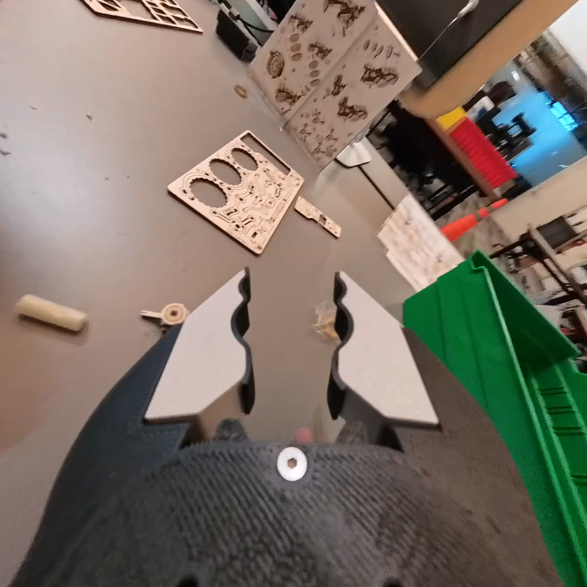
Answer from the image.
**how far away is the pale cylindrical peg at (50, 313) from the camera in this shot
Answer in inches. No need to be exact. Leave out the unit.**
5

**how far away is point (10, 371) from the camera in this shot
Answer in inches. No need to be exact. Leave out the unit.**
4

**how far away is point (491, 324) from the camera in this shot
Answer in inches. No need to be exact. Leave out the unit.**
8

